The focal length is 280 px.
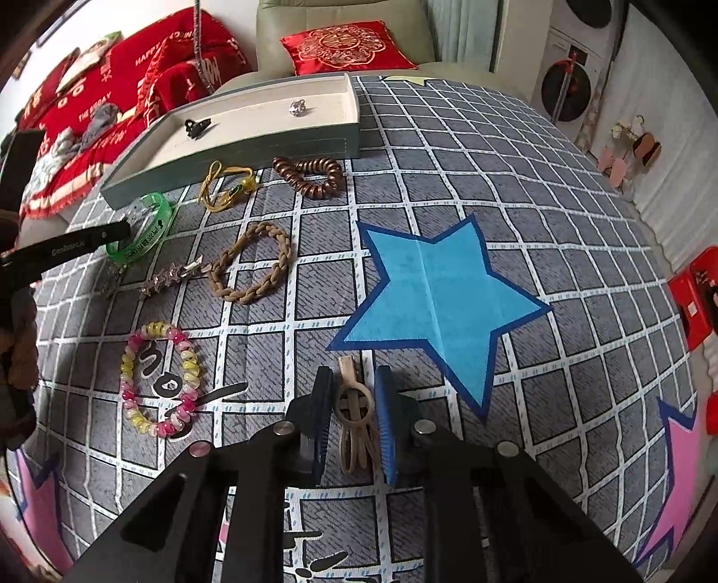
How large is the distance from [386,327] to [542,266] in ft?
0.403

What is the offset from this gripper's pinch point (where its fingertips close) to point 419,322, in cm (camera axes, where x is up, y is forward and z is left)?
(2.8, 1.4, -3.5)

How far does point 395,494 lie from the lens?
0.336 ft

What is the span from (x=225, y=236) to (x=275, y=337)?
0.295ft

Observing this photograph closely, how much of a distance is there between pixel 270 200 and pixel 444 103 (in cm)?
30.0

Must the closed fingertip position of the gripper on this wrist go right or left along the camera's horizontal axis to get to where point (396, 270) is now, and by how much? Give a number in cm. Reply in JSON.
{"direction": "right", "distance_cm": 2.5}

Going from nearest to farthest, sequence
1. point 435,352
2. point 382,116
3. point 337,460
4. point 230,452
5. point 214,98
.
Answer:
point 230,452 → point 337,460 → point 435,352 → point 382,116 → point 214,98

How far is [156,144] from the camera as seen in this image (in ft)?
0.897

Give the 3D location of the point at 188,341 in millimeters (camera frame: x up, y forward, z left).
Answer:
(-20, 141, 95)

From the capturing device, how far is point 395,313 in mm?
146

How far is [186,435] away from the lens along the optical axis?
115 millimetres

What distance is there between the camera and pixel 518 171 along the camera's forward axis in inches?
8.40

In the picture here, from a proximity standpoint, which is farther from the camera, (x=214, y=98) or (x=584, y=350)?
(x=214, y=98)

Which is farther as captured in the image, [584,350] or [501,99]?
[501,99]

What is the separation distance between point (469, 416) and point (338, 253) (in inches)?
4.63

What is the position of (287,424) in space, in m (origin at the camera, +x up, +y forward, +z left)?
(-0.035, 0.075, 0.019)

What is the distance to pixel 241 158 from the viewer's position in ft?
0.665

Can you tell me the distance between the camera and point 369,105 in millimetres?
284

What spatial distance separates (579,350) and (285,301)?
185 millimetres

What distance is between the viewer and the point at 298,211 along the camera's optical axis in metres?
0.185

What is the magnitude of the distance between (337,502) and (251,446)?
66 millimetres

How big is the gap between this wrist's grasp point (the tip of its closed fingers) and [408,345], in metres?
0.033

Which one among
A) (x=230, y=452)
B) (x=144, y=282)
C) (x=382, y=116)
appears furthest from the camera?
(x=382, y=116)

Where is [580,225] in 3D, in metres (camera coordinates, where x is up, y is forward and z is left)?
(0.074, 0.180, -0.210)

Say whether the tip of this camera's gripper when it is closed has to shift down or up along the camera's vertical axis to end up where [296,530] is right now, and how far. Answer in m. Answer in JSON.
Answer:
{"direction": "down", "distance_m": 0.067}

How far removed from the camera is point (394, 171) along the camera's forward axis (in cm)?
20.6

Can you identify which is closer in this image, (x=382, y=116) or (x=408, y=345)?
(x=408, y=345)
